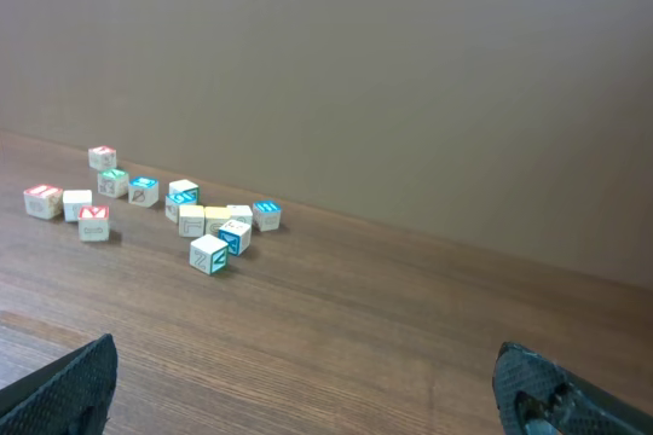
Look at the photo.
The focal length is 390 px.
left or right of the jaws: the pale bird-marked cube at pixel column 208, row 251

left

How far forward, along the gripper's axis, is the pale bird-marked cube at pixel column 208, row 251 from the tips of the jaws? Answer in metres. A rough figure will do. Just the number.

0.29

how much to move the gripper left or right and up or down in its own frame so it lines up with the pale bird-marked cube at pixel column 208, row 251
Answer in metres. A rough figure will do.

left by 0.11 / down by 0.14

